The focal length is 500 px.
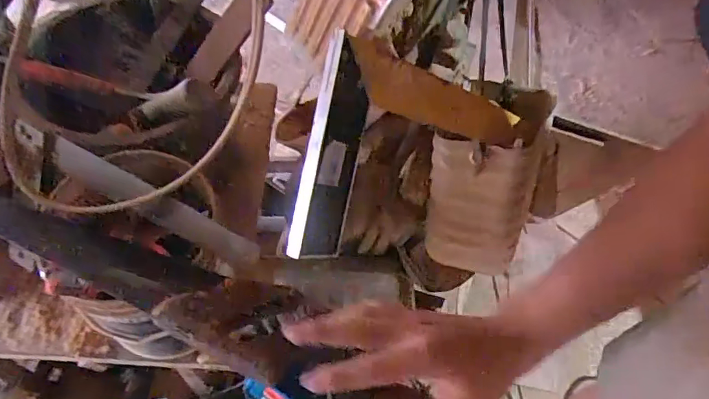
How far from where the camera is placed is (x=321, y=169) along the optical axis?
1.104 ft

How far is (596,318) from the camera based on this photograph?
394 millimetres

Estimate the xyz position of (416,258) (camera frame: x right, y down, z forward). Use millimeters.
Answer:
(93, 87, 739)

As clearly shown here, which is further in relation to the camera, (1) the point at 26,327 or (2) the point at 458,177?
(1) the point at 26,327

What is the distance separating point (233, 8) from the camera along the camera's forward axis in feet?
1.972

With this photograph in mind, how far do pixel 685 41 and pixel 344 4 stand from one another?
1.952 m

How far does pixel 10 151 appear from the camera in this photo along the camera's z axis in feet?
1.648

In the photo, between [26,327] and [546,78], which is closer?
[26,327]

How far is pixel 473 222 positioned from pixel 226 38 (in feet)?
1.229

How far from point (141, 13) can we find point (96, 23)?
0.191 ft

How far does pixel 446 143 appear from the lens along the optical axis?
20.08 inches

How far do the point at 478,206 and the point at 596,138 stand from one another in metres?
0.199

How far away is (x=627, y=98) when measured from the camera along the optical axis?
186.5 centimetres

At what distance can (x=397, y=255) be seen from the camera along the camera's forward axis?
29.34 inches

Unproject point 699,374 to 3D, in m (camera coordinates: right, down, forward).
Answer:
(0.363, 0.184, 0.521)

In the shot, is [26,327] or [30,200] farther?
[26,327]

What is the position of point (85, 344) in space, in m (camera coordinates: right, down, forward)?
(-0.343, 0.184, 0.631)

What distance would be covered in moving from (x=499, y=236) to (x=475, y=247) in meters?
0.030

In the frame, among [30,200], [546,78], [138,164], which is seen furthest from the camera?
[546,78]

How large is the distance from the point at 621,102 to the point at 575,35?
30.7 cm

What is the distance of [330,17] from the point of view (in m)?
0.454

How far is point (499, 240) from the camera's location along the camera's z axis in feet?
1.860

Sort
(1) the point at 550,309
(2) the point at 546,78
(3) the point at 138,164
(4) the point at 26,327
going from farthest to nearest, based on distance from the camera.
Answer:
(2) the point at 546,78, (4) the point at 26,327, (3) the point at 138,164, (1) the point at 550,309
